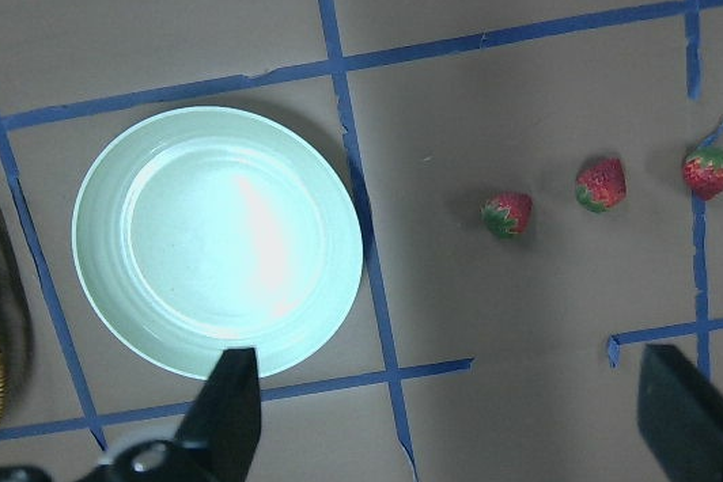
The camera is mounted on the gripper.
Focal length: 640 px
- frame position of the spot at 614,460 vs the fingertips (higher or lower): Lower
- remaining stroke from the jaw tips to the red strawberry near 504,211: 27.2 cm
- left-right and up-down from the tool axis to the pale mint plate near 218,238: Left: 14.9 cm, then down: 4.2 cm
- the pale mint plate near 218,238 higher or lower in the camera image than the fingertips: Higher
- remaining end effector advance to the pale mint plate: 28.7 cm
